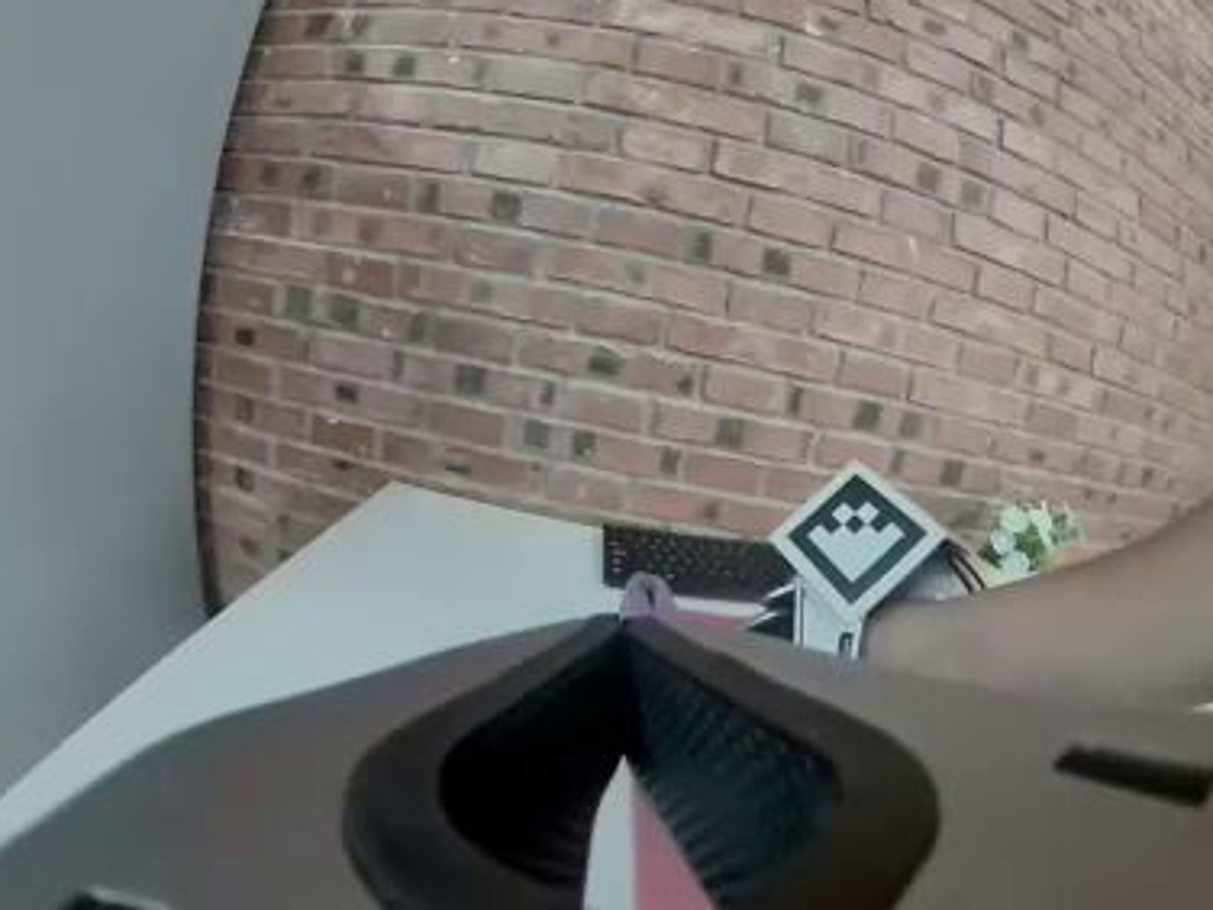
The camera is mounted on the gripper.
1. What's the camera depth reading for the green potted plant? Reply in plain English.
The camera is 51.1 cm from the green potted plant.
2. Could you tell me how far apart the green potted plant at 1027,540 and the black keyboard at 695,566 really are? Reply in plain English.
Close to 44.4 cm.
